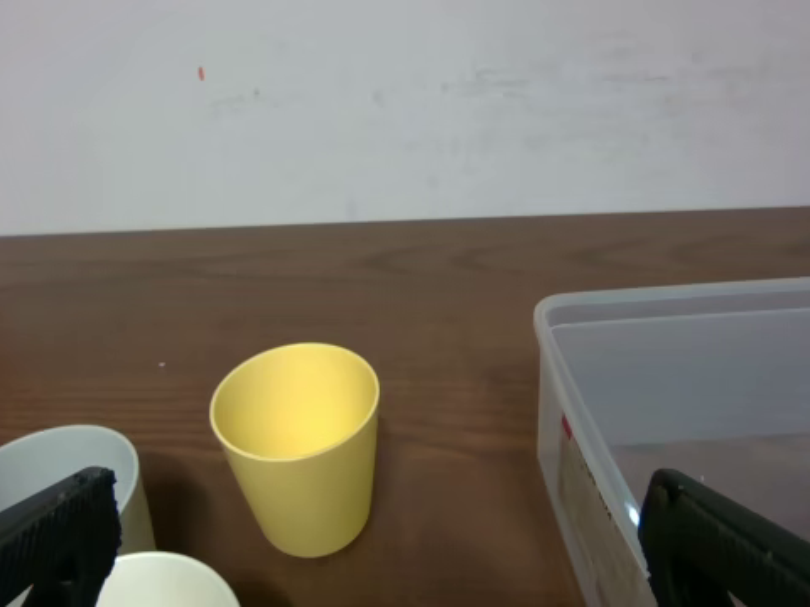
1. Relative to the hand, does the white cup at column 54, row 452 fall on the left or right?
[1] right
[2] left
[2] left
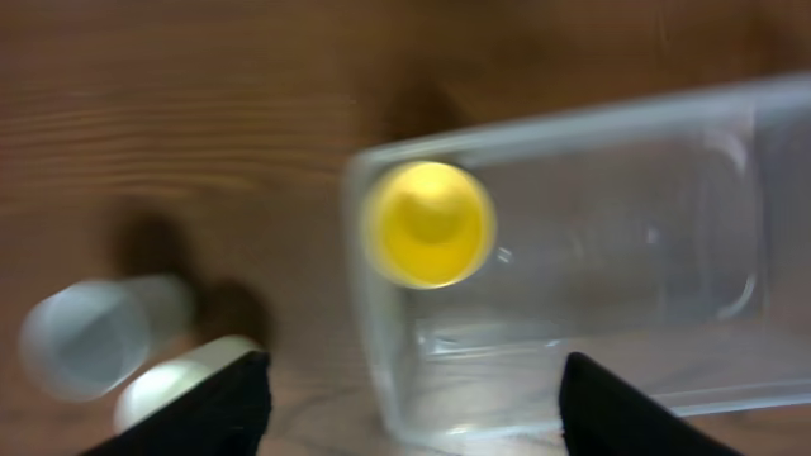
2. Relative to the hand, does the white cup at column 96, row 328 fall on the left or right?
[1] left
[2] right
[1] left
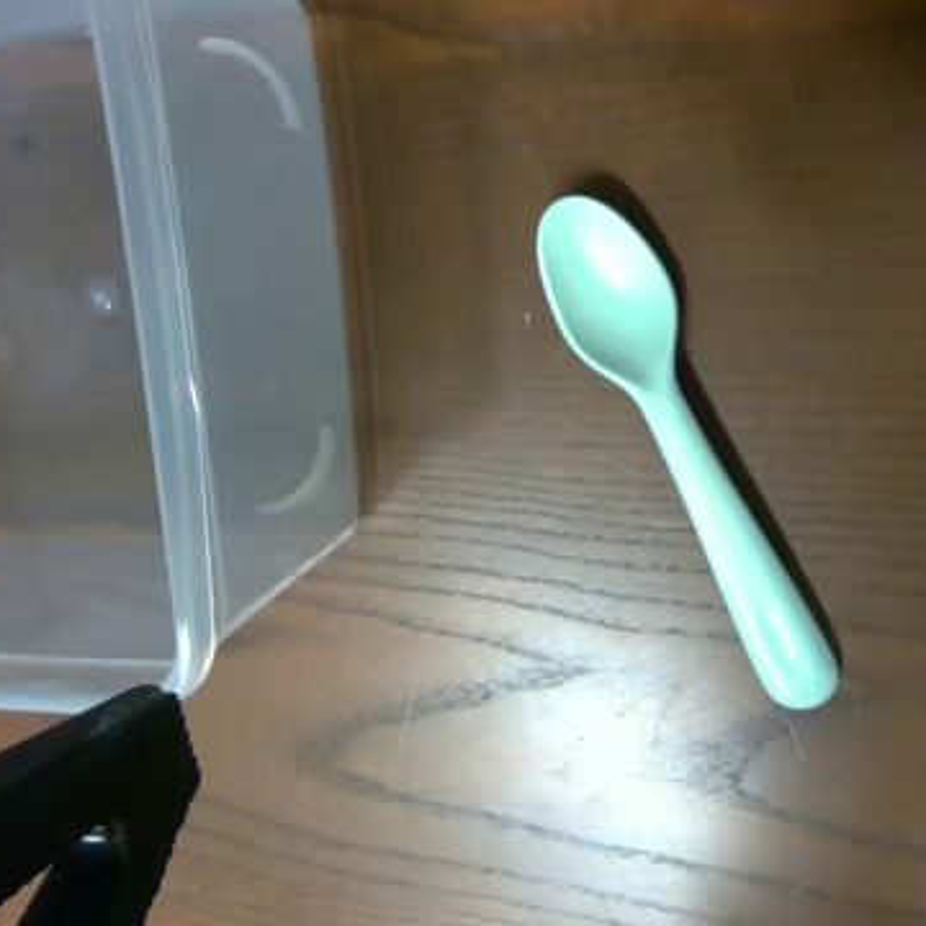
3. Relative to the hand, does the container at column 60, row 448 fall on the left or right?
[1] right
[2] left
[2] left
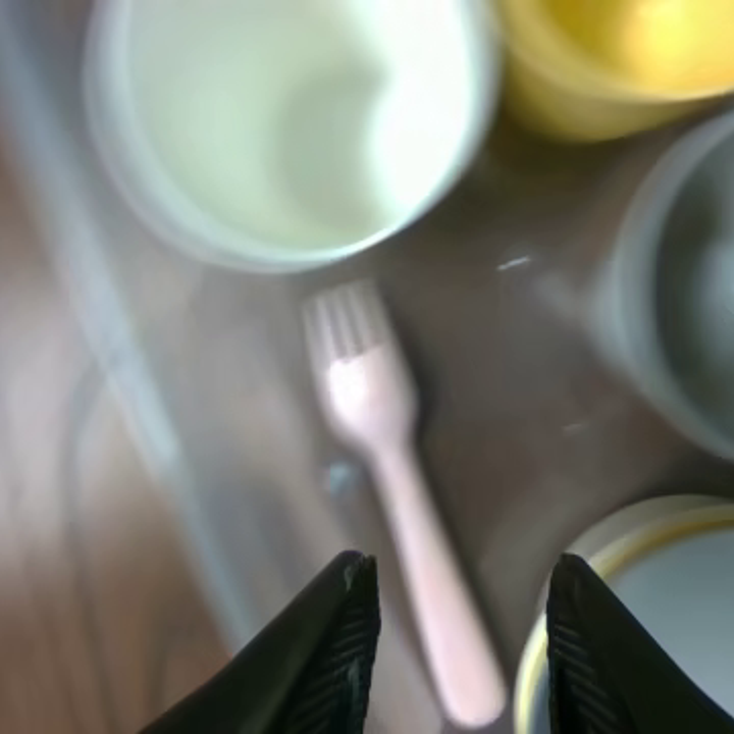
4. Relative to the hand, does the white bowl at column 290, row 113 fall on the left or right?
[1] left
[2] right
[1] left
